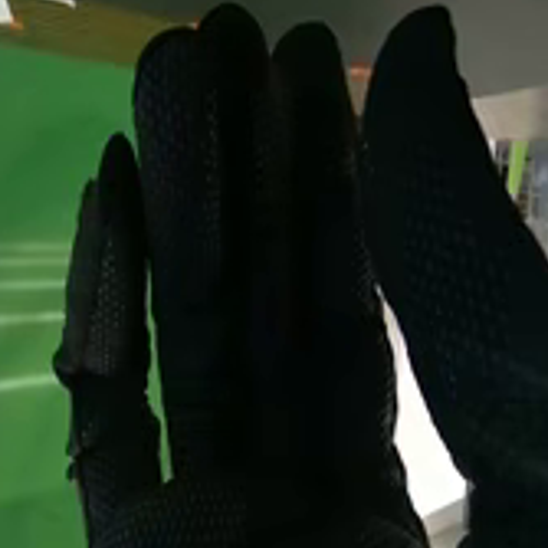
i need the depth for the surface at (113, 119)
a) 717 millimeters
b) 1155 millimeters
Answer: b
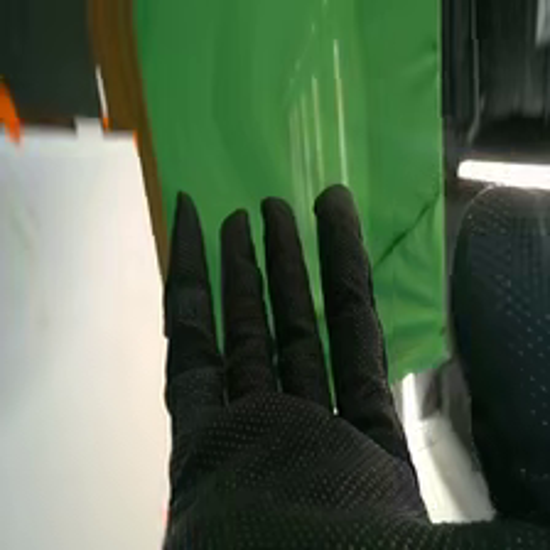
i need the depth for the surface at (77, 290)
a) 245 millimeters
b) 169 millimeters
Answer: a
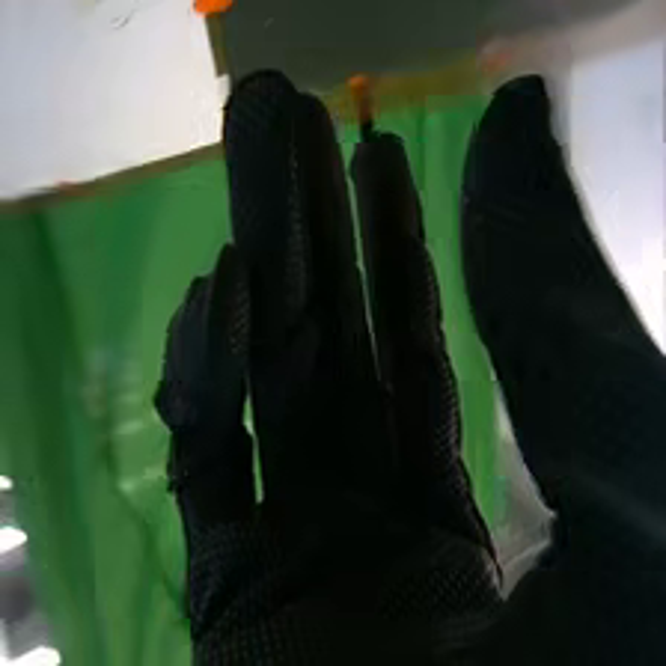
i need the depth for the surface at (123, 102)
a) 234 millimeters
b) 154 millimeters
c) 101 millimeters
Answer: a
